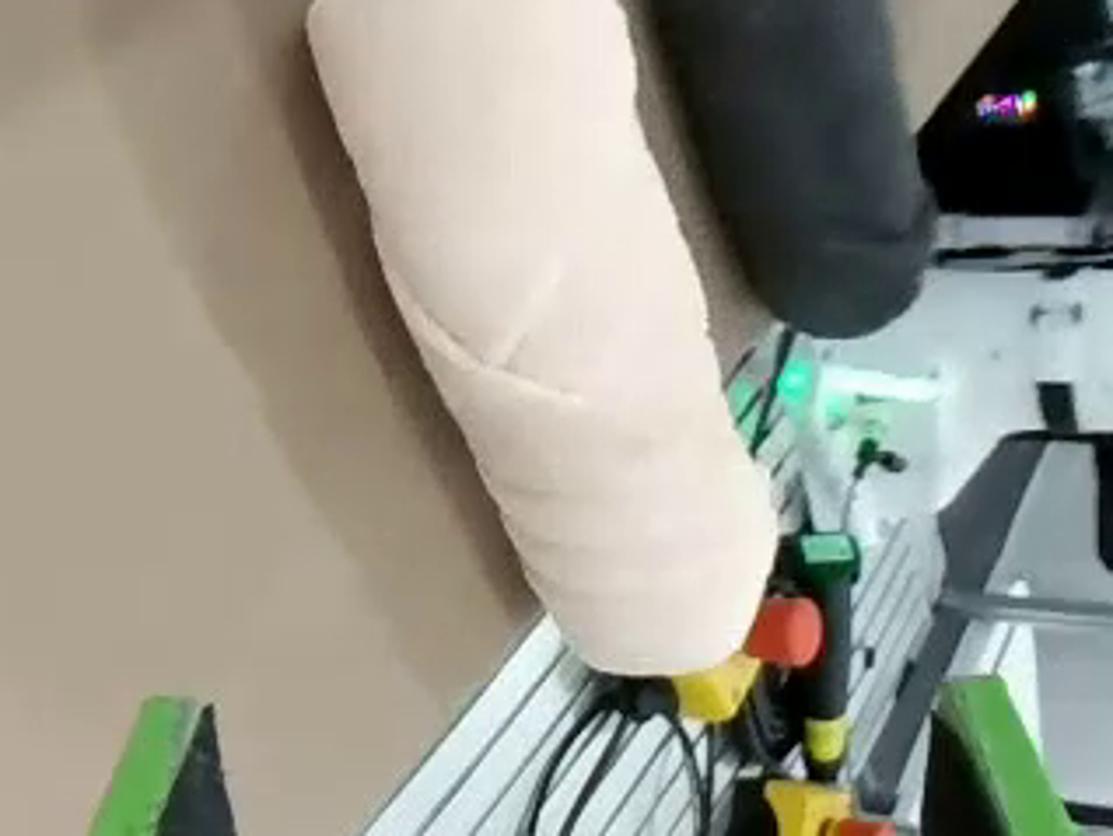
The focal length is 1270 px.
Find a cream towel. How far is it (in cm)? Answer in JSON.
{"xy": [544, 334], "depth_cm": 31.4}
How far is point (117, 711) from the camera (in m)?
0.270
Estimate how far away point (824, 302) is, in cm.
47.6
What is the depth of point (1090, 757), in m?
2.634
